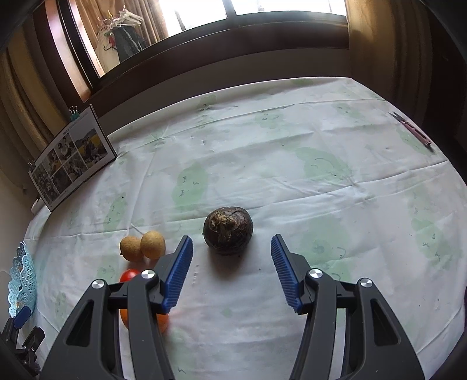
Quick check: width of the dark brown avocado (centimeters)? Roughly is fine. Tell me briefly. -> It's about 4 cm across.
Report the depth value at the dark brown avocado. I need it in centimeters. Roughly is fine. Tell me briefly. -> 13 cm, roughly.
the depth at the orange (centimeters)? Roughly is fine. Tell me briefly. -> About 10 cm.
